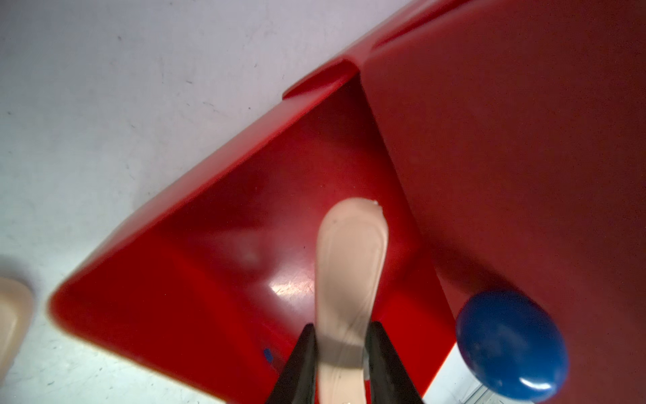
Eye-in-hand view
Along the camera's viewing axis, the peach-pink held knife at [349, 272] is 0.078 meters out.
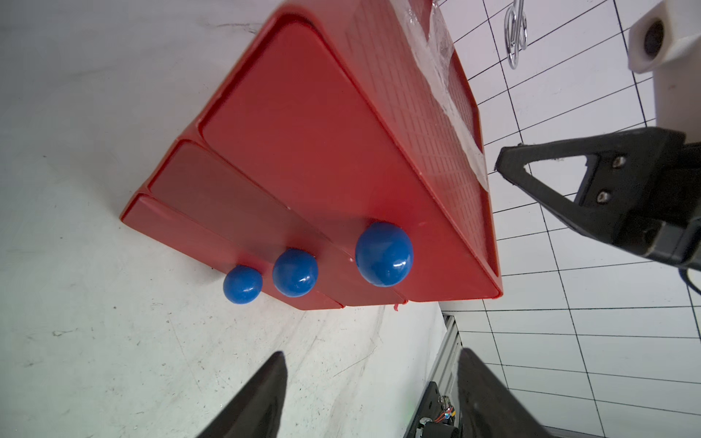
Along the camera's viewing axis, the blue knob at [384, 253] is 0.119 meters out.
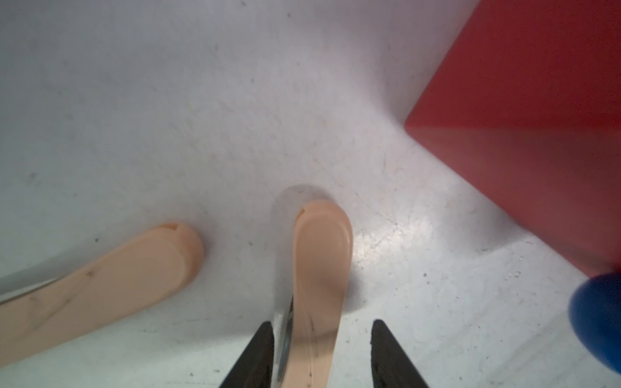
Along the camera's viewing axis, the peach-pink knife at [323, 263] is 0.083 meters out.
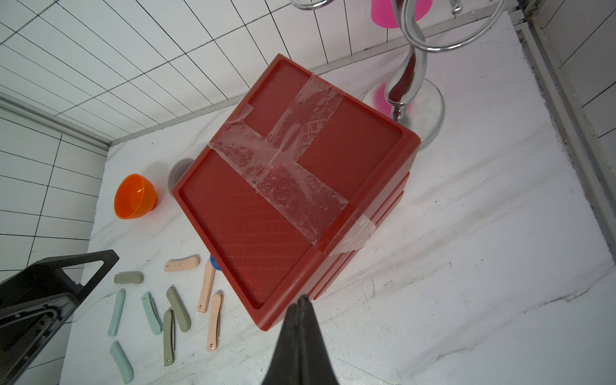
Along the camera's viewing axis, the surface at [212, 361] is 0.422 meters out.
